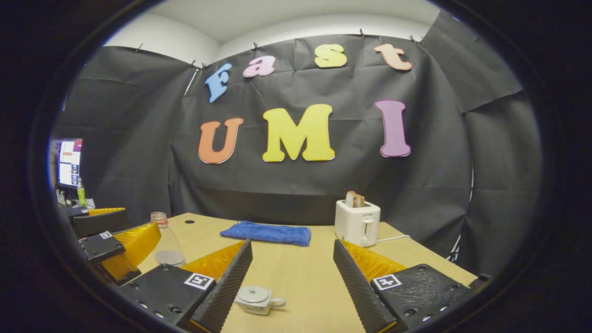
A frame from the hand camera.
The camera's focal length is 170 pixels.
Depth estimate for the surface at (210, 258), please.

9.7 cm

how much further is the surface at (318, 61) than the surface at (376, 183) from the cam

11.9 cm

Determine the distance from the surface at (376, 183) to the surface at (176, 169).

119.1 cm

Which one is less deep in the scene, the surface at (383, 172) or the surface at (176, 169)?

the surface at (383, 172)

